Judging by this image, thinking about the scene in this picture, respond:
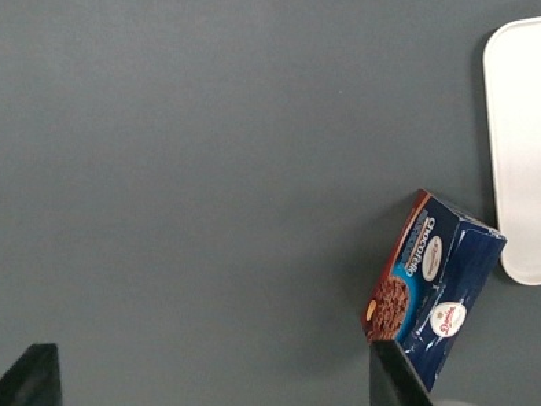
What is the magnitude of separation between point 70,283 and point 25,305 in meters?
0.055

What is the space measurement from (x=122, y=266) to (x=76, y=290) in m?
0.056

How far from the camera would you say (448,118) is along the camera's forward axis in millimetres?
524

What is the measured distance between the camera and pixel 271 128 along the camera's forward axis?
0.522m

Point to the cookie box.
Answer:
(434, 291)

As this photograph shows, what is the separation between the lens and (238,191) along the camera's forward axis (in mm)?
539

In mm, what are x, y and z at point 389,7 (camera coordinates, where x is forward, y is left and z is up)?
(494, -111, 184)

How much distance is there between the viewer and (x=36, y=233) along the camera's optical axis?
1.769 feet

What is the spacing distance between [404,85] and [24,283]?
1.431 ft

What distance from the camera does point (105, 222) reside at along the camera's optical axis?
540mm

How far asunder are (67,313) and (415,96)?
16.54 inches

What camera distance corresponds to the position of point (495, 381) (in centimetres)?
59.5

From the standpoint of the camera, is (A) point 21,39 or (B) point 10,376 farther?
(A) point 21,39

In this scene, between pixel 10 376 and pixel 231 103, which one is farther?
pixel 231 103

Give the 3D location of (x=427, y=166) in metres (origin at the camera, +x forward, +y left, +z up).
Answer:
(0.535, -0.156, 0.037)

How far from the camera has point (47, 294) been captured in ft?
1.822

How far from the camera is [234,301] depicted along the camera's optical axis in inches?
22.38
